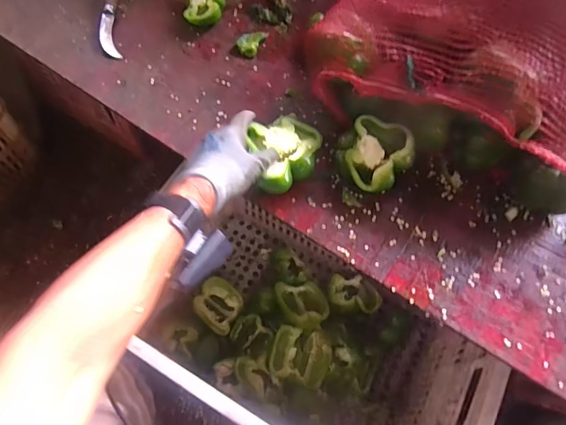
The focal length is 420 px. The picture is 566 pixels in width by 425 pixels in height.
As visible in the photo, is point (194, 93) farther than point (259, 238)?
No

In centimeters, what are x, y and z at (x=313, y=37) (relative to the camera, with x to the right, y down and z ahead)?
(3.6, -21.6, 51.9)

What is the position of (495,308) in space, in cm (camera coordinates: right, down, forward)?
(24.6, 11.2, 50.3)

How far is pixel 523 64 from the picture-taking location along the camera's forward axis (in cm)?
44.9

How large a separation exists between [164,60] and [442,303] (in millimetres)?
533

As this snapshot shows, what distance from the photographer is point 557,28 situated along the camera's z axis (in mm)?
445

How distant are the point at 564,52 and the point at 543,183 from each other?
144 millimetres

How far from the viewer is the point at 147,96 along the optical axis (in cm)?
60.4

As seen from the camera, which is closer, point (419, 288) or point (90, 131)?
point (419, 288)

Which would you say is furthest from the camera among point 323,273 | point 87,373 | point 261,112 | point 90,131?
point 90,131

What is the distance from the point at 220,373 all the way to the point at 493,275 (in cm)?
45.4

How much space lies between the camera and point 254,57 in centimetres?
66.1

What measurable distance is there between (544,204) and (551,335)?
0.152 m

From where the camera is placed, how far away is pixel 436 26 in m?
0.474

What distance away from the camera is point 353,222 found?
53.7 cm

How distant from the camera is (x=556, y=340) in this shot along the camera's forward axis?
0.493 metres

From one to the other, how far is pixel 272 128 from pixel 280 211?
105 millimetres

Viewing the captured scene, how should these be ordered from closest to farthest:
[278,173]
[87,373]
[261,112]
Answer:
1. [87,373]
2. [278,173]
3. [261,112]

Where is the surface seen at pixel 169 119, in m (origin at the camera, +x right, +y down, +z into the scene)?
(-0.164, -0.133, 0.588)

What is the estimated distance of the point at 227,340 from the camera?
76.2 cm

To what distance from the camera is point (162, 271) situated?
344mm

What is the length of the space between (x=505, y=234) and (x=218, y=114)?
0.414 meters

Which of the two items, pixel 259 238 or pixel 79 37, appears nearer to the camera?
pixel 79 37
